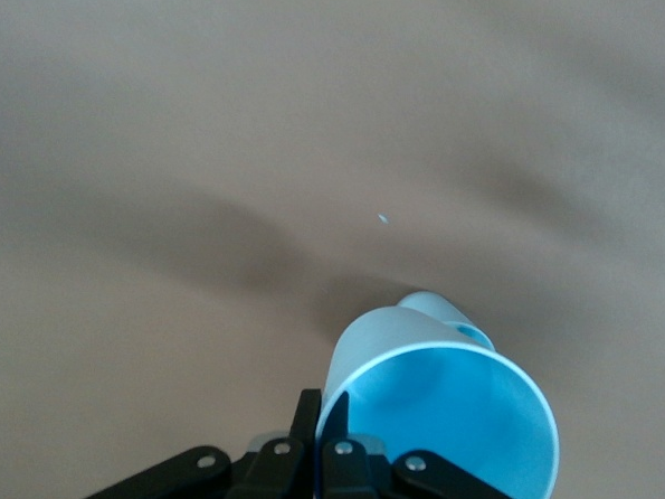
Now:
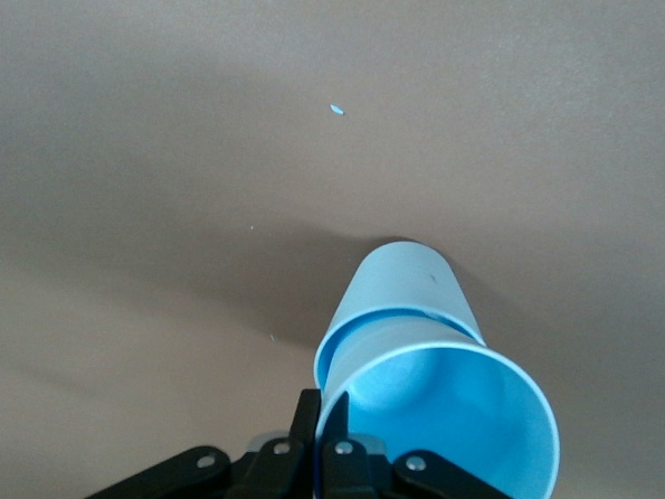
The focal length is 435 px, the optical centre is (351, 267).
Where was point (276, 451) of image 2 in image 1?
on the gripper
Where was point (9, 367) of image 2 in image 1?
[132, 393]
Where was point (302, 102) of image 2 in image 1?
[360, 212]
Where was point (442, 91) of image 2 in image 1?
[443, 205]
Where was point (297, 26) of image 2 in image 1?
[360, 170]
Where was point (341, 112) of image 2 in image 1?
[386, 219]
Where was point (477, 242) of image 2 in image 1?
[464, 291]
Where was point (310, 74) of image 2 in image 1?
[366, 196]
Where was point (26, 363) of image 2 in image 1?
[146, 388]
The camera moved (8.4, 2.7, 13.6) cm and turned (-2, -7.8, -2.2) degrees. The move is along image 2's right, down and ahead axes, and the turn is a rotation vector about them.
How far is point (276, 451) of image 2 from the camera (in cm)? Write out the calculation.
In image 1: it moves with the camera, so can't triangulate
Estimated depth ≈ 11.7 cm
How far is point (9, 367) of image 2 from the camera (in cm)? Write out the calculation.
In image 1: (132, 393)
Lens distortion: small
Corrected for the turn = (132, 393) rotated by (2, 7.8, 2.2) degrees = (199, 363)
Parallax in x = 199 - 9 = 190 px
Pixels from centre = 199 - 351 = -152 px
Depth = (focal length * move right - pixels from centre * move ahead) / parallax = (435 * 8.4 - (-152) * 13.6) / 190 = (3654 - (-2067.2)) / 190 = 5721.2 / 190 = 30.1 cm
